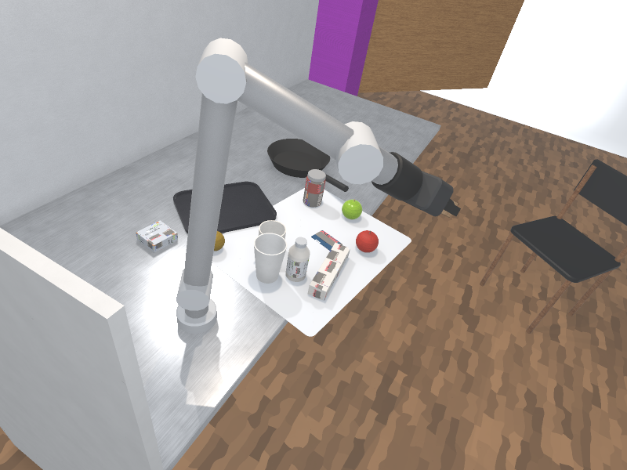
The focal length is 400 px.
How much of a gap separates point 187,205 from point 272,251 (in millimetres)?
364

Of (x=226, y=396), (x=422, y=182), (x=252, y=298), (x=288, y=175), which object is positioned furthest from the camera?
(x=288, y=175)

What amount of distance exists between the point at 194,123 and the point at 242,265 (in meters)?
0.778

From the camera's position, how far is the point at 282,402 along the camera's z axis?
69.57 inches

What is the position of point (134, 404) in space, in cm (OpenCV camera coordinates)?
(-21.9, 20.7, 49.2)

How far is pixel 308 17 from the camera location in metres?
2.017

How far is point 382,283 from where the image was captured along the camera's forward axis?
2.421 metres

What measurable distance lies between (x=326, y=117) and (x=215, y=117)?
0.546 ft

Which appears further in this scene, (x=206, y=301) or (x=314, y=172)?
(x=314, y=172)

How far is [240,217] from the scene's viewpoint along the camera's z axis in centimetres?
124.9

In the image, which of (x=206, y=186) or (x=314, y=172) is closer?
(x=206, y=186)

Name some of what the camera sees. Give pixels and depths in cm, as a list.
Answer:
- card (325, 240): 122.9 cm
- cup (266, 262): 99.7 cm
- box (157, 236): 109.7 cm

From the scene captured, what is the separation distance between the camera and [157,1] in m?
1.217

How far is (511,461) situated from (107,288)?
1.746m

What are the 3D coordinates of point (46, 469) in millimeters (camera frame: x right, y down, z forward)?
(-916, 806, 1382)

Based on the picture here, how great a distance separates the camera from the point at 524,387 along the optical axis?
79.05 inches

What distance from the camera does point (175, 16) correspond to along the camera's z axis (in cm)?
129.7

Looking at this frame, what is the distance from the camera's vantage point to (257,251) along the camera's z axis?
986mm
